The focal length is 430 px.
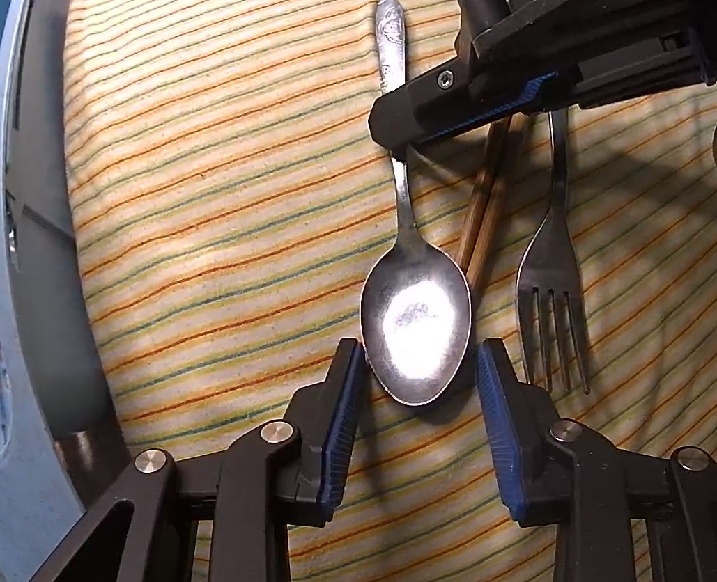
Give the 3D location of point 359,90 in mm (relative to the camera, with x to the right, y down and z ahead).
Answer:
(-1, -74, 147)

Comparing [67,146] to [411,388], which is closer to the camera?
[411,388]

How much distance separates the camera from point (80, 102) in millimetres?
146

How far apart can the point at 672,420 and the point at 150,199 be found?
203mm

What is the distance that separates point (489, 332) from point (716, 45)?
10.4cm

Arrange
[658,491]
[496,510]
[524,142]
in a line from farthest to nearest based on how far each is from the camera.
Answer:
1. [524,142]
2. [496,510]
3. [658,491]

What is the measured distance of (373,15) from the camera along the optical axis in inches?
6.08

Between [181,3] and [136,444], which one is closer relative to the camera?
[136,444]

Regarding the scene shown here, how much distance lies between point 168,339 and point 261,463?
69 mm

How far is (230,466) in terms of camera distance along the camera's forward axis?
7.4 cm

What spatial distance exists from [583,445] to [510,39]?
0.256 feet

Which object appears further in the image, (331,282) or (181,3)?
(181,3)

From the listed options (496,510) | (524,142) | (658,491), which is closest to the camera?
(658,491)

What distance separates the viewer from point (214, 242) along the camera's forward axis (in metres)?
0.135

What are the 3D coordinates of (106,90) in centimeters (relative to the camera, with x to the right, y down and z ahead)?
(-11.2, -8.0, 14.6)

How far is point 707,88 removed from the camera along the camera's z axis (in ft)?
0.484

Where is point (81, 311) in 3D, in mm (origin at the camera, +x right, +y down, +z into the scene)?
(-102, 11, 134)

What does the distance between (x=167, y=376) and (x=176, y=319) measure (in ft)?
0.060

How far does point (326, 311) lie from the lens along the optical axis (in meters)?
0.132

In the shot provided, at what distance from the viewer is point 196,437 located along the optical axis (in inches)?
4.75

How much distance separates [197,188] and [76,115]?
7.9cm

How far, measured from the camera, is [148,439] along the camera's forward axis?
0.412 ft

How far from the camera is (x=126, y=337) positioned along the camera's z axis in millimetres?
130
